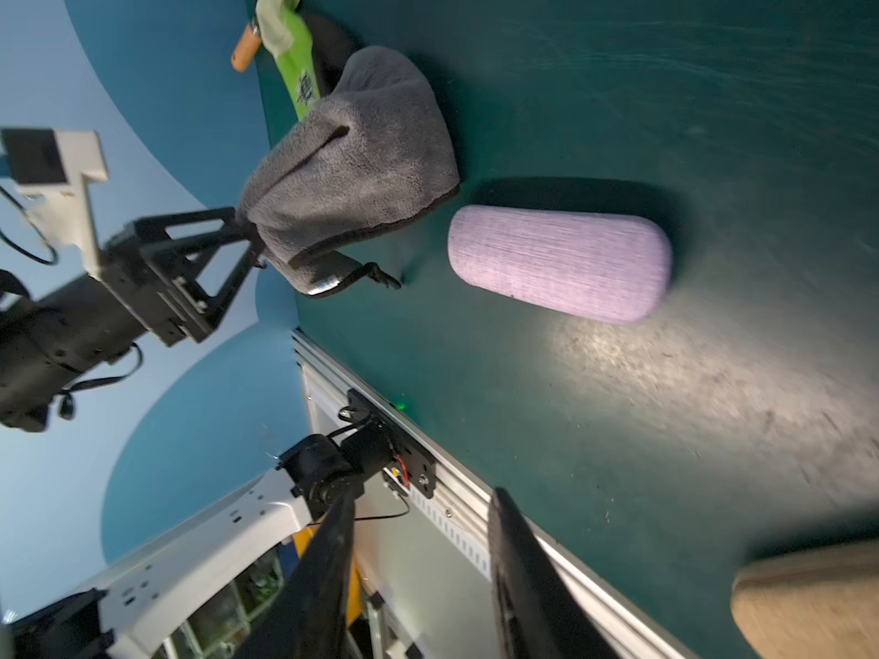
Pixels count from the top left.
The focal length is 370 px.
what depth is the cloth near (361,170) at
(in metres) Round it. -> roughly 0.26m
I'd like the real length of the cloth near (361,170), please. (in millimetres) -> roughly 167mm
